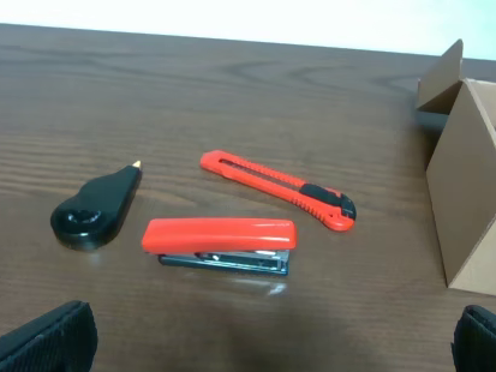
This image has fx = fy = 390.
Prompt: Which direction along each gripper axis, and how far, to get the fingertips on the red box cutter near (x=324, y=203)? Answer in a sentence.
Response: It's 4.2 cm to the right, 7.9 cm down and 21.0 cm forward.

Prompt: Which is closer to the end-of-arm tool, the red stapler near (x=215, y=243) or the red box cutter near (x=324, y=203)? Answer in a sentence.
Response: The answer is the red stapler.

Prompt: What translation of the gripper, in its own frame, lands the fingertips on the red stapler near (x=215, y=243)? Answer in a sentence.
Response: The TCP reaches the red stapler near (x=215, y=243) after a tool-frame translation of 3.8 cm to the left, 7.3 cm down and 14.3 cm forward.

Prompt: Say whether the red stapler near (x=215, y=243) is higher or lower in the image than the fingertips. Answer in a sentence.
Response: In the image, the red stapler near (x=215, y=243) appears higher than the fingertips.

